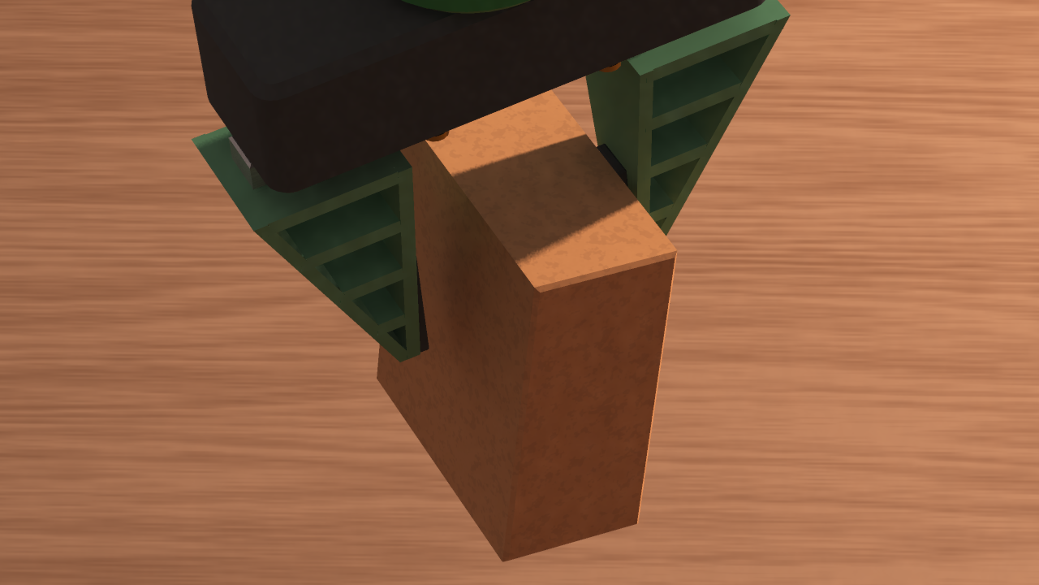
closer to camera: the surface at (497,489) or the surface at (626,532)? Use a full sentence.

Out of the surface at (497,489) and the surface at (626,532), closest to the camera is the surface at (497,489).

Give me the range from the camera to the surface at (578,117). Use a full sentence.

The distance between the lens and the surface at (578,117) is 105.1 centimetres.

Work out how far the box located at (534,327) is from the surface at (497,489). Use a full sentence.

Taking depth into account, the box located at (534,327) and the surface at (497,489) are 4.5 centimetres apart.

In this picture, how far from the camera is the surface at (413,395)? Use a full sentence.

In this image, the depth of the surface at (413,395) is roughly 82.7 centimetres.

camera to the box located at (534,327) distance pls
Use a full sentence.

The distance between the lens and the box located at (534,327) is 76.8 centimetres.

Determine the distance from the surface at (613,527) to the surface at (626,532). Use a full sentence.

Measured point to point, the surface at (613,527) and the surface at (626,532) are 16.0 centimetres apart.

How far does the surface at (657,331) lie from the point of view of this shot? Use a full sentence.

The distance between the lens and the surface at (657,331) is 78.4 centimetres.

